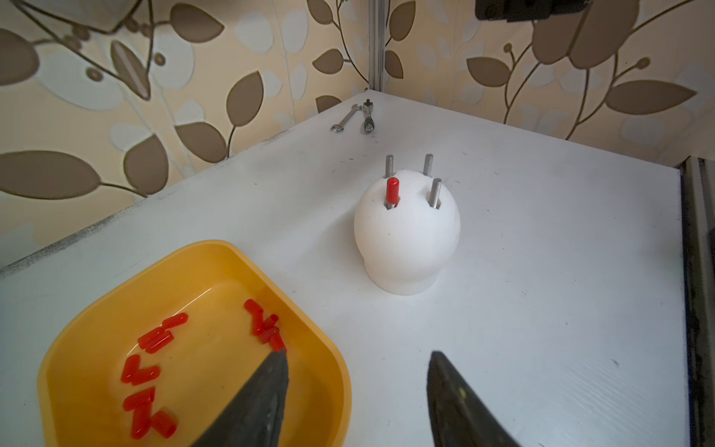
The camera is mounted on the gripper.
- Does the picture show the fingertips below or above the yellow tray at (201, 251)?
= below
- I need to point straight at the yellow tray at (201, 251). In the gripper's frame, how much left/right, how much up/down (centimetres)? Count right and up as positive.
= [-17.6, -6.7]
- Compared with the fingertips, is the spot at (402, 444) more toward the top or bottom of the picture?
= bottom
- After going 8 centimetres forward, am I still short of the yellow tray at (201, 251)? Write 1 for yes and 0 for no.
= 1
